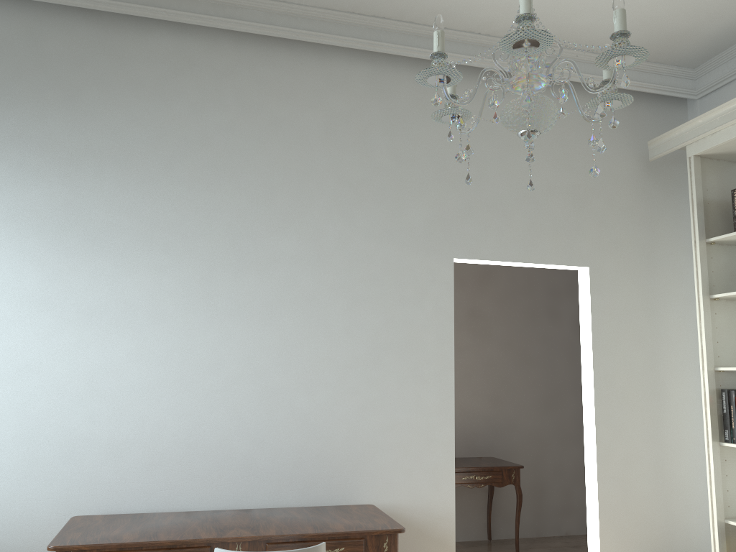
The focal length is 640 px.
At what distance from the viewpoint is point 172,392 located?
3205 millimetres

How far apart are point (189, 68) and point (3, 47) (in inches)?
35.7

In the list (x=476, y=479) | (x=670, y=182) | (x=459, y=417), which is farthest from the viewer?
(x=459, y=417)

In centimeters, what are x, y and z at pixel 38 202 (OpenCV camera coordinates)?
(-164, -37, 317)

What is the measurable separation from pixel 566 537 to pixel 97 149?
15.2 ft

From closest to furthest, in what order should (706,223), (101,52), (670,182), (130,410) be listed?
(130,410) → (101,52) → (706,223) → (670,182)

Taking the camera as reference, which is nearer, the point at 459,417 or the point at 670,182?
the point at 670,182

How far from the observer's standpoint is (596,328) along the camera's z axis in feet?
12.8

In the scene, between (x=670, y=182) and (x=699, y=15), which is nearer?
(x=699, y=15)

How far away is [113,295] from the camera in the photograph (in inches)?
126

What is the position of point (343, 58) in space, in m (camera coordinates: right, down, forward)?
(-0.14, -1.27, 3.72)

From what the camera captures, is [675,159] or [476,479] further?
[476,479]

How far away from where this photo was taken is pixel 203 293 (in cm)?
332

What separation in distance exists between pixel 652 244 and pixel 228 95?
278cm

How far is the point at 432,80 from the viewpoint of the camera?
1.68 metres

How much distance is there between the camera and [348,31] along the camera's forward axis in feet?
11.9

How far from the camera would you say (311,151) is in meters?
3.58

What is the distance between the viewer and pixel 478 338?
17.9 ft

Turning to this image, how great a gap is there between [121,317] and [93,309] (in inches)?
5.3

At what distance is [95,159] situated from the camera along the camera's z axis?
327 cm

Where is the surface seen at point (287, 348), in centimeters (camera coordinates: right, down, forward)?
(-43, 39, 339)

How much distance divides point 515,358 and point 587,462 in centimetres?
171

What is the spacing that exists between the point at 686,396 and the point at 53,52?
4153mm
